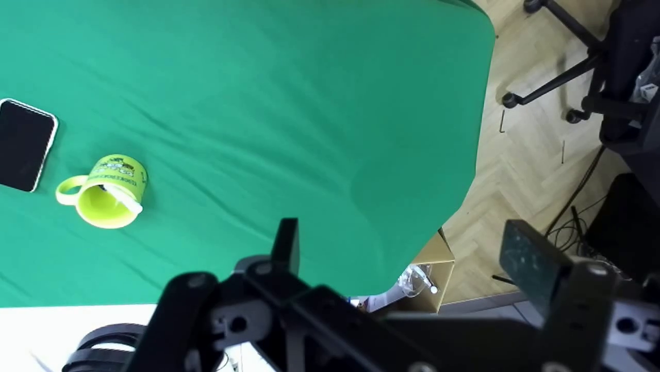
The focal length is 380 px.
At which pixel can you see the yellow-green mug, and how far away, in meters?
(121, 175), 0.594 meters

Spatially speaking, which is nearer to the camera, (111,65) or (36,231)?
(111,65)

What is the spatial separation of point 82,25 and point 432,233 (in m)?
0.791

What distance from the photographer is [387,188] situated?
81.8cm

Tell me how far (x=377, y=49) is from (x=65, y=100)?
50.2cm

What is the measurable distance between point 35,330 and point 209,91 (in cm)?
65.8

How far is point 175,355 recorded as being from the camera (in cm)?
8.2

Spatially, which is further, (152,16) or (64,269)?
(64,269)

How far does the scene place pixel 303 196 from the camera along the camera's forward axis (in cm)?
77.7

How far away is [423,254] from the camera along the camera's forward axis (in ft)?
4.655

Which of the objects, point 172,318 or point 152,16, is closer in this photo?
point 172,318

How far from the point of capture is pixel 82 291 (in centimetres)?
77.6

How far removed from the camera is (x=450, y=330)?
0.303 feet

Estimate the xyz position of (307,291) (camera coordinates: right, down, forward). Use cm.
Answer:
(-0.6, 2.7, 9.8)

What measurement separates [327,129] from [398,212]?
0.907 feet

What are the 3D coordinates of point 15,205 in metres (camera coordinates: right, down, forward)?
(-0.538, 0.030, 0.644)

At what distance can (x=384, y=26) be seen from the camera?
636 mm

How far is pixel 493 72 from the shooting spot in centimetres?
163.4
